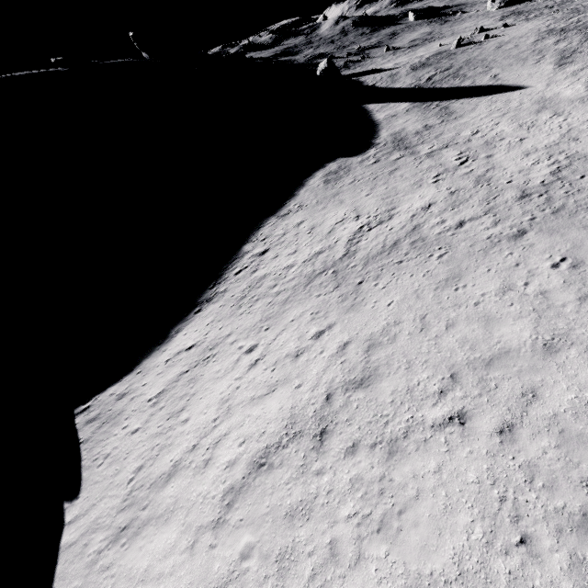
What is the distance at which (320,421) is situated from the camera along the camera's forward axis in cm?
1003

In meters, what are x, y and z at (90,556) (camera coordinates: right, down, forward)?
(-6.42, 8.27, 9.27)

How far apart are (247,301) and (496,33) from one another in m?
66.4

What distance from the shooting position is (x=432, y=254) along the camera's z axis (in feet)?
47.2

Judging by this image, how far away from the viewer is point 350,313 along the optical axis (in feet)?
44.2

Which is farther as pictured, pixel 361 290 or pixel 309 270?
pixel 309 270

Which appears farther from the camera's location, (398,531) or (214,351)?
(214,351)

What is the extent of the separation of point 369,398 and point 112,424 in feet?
38.5

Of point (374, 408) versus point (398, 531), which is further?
point (374, 408)

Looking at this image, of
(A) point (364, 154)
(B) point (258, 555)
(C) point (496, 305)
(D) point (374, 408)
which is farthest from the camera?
(A) point (364, 154)

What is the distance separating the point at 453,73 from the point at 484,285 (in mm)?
42480

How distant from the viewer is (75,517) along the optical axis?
1054cm

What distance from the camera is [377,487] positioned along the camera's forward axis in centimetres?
791

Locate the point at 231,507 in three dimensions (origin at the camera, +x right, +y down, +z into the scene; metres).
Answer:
(-1.89, 6.51, 8.96)

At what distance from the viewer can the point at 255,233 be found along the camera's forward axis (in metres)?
23.4

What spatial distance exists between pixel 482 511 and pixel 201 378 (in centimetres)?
1137

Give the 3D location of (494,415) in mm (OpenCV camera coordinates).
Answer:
(5537, 3358, 8109)

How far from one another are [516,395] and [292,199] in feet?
71.9

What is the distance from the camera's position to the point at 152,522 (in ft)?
31.3

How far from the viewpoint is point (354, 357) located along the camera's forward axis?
37.7 feet

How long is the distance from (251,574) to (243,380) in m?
6.45

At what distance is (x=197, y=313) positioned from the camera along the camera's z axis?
18281mm

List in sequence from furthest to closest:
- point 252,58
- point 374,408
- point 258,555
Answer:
1. point 252,58
2. point 374,408
3. point 258,555
